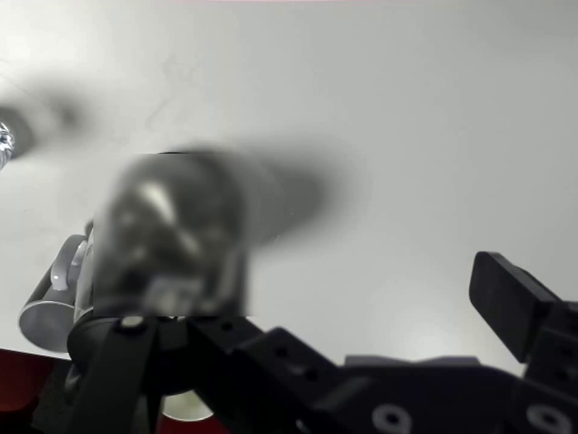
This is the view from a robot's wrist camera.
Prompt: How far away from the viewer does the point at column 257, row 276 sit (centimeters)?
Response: roughly 57.1 centimeters

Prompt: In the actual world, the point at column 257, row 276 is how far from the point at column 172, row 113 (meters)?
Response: roughly 0.248 meters

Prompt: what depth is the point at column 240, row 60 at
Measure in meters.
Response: roughly 0.415 meters

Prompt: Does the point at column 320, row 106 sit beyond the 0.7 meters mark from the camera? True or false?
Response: false

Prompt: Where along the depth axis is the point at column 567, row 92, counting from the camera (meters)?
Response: roughly 0.456 meters

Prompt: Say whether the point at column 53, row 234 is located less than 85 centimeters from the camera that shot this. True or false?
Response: true

